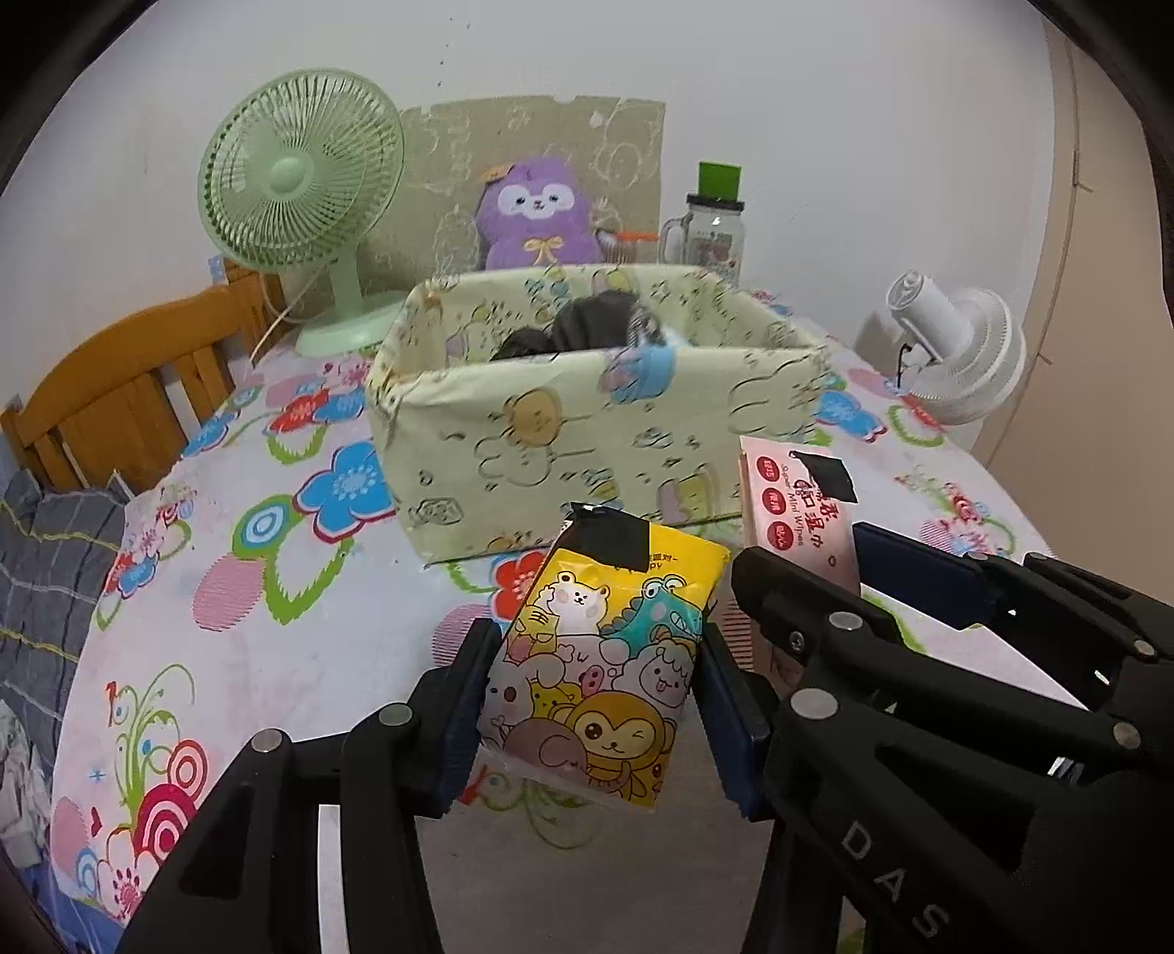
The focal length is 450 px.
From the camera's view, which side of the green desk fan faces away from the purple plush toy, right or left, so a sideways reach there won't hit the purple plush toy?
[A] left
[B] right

[A] left

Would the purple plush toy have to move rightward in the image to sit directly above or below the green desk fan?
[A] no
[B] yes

[A] no

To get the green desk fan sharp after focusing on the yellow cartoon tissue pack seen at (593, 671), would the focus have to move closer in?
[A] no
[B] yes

[A] no

